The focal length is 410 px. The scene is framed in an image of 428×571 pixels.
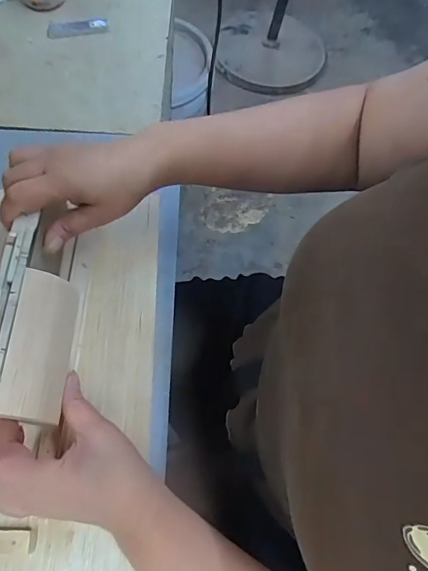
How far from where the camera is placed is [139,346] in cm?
34.7

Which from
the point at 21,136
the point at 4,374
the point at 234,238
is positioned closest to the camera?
the point at 4,374

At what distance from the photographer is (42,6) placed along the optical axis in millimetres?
525

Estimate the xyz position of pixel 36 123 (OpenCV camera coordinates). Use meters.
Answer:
(-0.216, -0.195, 0.464)

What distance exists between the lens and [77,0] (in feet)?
1.774

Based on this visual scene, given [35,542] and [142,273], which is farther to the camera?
[142,273]

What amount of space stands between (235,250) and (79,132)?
0.790m

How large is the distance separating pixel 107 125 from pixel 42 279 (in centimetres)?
28.0

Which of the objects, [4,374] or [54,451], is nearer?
[4,374]

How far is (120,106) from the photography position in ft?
1.624

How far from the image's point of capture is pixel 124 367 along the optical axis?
0.336 metres

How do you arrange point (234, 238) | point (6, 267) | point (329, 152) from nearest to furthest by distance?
point (6, 267), point (329, 152), point (234, 238)

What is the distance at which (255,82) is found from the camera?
1.480 m

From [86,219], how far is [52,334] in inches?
3.59

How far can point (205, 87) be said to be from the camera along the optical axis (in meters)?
0.980

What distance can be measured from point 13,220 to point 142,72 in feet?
1.092

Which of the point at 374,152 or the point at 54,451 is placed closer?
the point at 54,451

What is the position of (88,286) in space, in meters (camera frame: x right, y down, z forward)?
(-0.114, 0.000, 0.349)

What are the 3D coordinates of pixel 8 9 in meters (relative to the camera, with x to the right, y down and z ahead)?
(-0.279, -0.372, 0.519)

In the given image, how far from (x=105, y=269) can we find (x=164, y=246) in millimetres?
75

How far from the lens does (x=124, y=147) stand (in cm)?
30.3

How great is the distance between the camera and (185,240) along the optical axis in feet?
3.942

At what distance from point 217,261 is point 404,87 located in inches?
35.35
